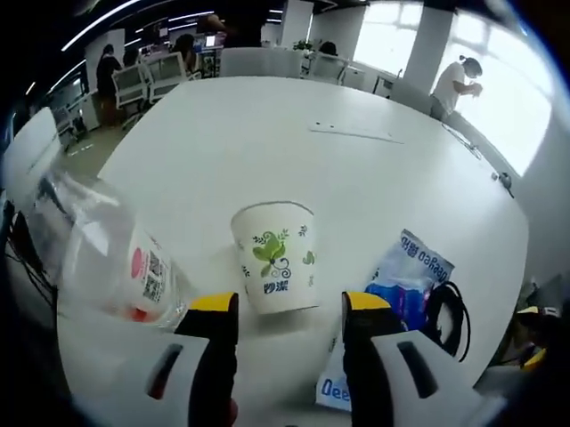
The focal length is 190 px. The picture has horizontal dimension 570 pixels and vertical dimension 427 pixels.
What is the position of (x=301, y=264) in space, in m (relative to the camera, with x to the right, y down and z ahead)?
(0.007, 0.036, 0.124)

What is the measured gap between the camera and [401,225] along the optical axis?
0.782ft

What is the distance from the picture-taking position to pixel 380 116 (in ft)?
1.881

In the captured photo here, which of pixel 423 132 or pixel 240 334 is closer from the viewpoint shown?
pixel 240 334

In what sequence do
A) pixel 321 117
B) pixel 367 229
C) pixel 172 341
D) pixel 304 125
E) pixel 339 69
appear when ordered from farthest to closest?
pixel 339 69, pixel 321 117, pixel 304 125, pixel 367 229, pixel 172 341

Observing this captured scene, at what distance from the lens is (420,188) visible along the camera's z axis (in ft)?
1.023

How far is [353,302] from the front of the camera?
0.082 metres

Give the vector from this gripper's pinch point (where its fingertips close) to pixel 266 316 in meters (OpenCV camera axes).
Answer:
(-0.018, 0.042, 0.021)

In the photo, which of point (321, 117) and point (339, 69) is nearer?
point (321, 117)

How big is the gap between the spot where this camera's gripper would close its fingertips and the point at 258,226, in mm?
46

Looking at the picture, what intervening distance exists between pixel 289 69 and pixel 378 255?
3.392 ft

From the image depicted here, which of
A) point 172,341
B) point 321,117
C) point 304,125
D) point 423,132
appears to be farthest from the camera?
point 423,132

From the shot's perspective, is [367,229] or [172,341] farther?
[367,229]

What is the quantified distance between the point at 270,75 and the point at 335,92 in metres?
0.401

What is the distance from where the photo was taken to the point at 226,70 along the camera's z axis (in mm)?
730

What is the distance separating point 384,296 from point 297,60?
3.663 feet

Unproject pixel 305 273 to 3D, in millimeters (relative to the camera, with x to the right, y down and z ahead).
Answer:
(10, 42, 123)

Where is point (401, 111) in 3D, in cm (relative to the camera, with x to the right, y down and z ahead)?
(57.4, -52.0, 74.9)

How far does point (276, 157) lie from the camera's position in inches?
11.42

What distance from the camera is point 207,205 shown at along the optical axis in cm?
21.2

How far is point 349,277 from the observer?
0.181 m

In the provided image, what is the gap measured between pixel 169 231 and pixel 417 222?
1.129ft

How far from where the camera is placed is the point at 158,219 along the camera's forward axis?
18.7 centimetres

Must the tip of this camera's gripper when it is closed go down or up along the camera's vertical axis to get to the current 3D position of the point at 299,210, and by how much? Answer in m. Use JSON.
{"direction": "up", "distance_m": 0.051}

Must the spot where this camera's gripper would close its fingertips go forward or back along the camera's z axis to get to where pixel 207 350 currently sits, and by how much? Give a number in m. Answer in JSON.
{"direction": "back", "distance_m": 0.072}

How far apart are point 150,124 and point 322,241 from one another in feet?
1.587

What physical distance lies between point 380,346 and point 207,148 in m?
0.334
